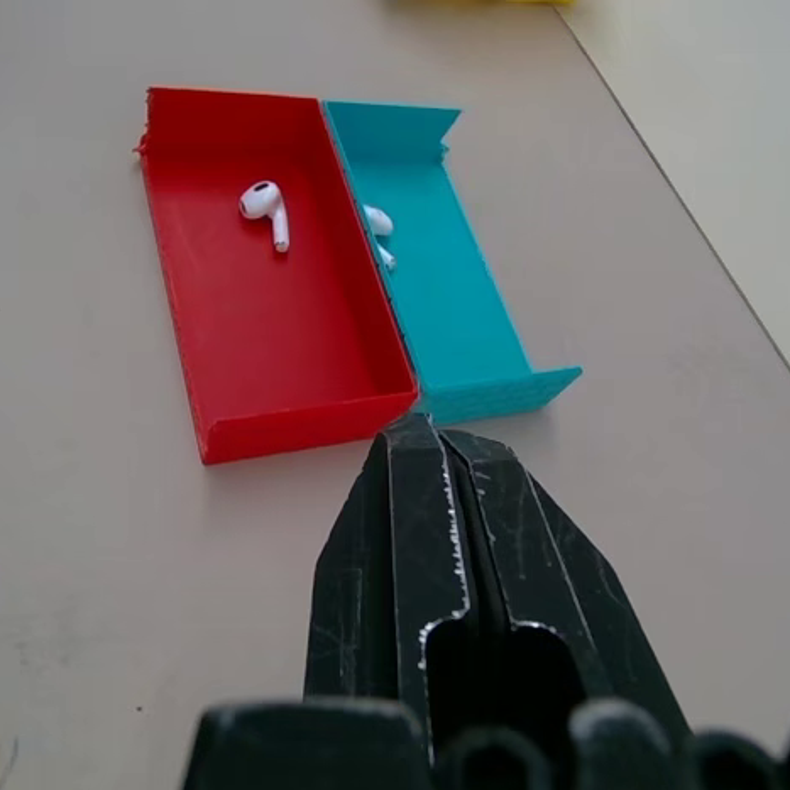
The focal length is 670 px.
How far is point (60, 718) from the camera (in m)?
0.19
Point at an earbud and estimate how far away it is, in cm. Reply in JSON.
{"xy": [259, 202], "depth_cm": 28.0}
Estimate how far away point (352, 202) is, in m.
0.27
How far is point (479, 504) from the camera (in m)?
0.07
